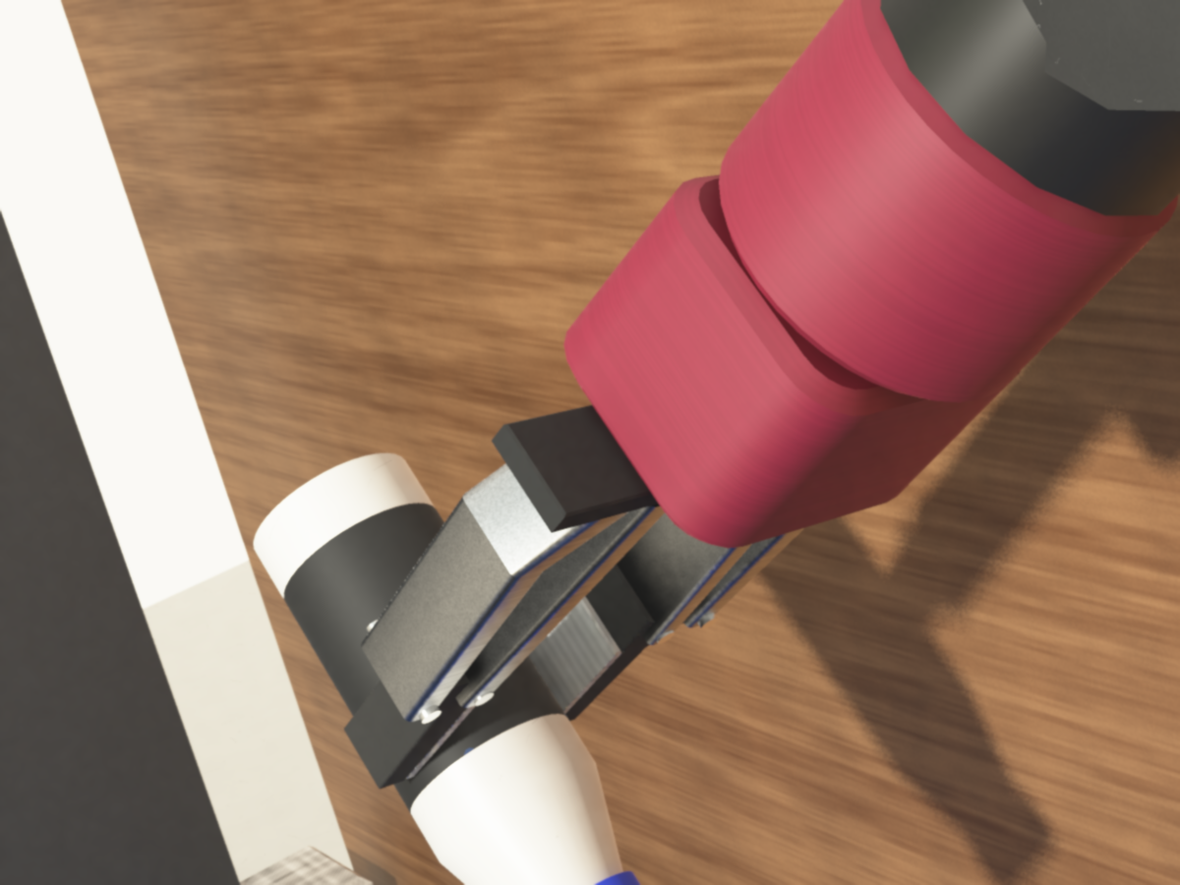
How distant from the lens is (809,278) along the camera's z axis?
399 mm

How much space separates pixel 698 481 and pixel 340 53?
44.5 centimetres

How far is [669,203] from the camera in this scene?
422 mm

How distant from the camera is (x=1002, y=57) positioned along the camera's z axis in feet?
1.20

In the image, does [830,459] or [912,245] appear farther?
[830,459]

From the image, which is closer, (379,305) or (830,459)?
(830,459)

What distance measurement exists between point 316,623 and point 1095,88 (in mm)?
248

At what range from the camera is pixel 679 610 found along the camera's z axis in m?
0.52

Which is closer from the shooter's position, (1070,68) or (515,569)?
(1070,68)

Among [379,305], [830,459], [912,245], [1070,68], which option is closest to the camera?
[1070,68]

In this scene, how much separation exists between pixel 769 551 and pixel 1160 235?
0.12m

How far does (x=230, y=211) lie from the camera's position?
3.181 ft

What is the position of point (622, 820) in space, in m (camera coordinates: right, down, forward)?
(0.013, 0.145, 0.884)

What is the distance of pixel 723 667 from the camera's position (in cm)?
77.2

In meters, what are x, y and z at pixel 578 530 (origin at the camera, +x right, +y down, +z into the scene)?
(-0.002, 0.017, 0.435)

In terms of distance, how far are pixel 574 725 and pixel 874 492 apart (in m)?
0.45

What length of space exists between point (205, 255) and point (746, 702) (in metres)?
0.37

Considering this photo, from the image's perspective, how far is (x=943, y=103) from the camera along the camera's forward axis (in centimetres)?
37.6

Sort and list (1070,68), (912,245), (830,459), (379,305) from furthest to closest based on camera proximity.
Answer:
(379,305) > (830,459) > (912,245) > (1070,68)

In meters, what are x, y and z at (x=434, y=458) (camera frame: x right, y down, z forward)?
(-0.061, 0.006, 0.898)

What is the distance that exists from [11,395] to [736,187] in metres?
0.68

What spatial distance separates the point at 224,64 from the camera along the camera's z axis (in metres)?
0.92

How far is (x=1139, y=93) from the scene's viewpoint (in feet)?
1.14
